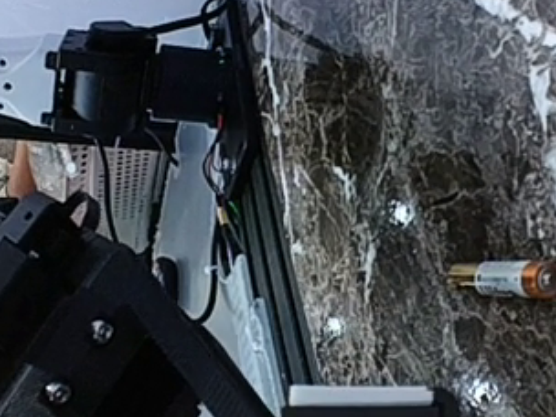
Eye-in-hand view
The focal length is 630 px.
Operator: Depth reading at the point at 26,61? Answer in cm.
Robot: 43.4 cm
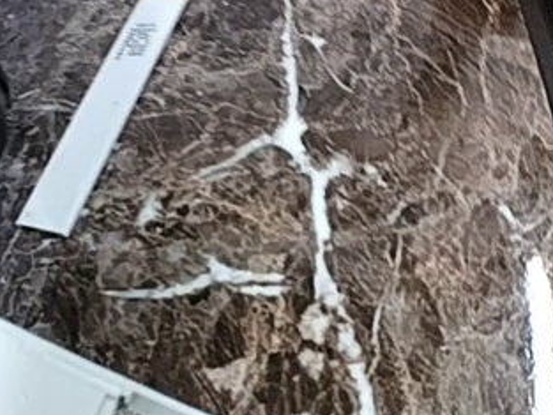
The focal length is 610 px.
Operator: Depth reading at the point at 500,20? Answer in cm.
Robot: 27.0 cm
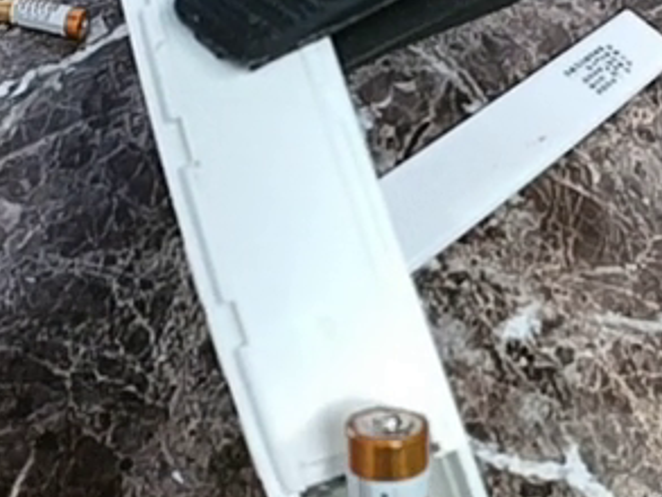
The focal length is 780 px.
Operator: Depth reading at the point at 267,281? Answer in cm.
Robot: 10.5 cm
